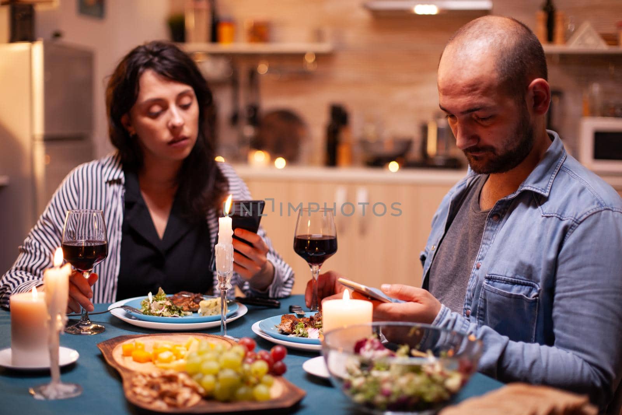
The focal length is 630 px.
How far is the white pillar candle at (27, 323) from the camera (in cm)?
113.2
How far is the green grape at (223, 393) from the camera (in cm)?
94.9
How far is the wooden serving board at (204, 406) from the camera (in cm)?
99.2
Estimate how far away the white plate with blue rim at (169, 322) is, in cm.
142.4
